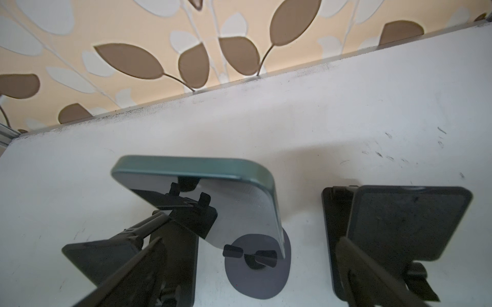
Depth-wise, along the approach, the phone stand @ <255, 281> lies in front of the fingers by five centimetres.
Pointing the fingers straight at the phone stand @ <255, 281> calls for a shift of one centimetre to the right and fourteen centimetres down.
